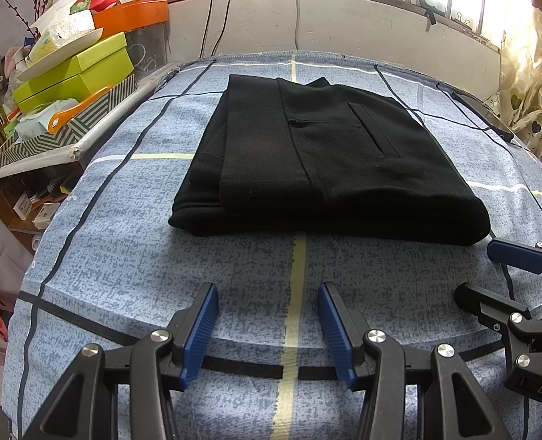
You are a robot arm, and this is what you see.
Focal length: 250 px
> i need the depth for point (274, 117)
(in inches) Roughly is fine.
~7 in
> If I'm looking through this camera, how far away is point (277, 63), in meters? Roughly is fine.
~0.39 m
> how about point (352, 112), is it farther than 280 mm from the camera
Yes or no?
no
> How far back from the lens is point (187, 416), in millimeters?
~78 mm
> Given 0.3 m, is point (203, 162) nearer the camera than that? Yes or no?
yes
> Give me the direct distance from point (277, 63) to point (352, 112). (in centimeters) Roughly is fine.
~28 cm
